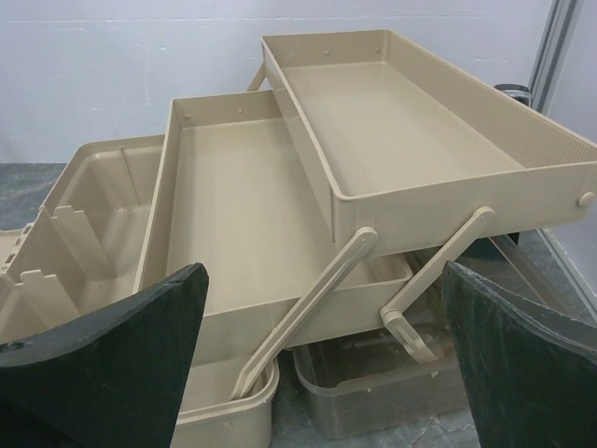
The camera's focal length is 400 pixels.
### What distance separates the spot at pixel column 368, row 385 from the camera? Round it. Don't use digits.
Ten inches.

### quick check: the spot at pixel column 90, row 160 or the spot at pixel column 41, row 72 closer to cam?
The spot at pixel column 90, row 160.

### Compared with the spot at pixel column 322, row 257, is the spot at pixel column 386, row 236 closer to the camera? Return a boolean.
True

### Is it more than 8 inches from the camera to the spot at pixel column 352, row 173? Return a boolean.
True

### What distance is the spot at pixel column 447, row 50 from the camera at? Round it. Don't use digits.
Twenty-three inches.

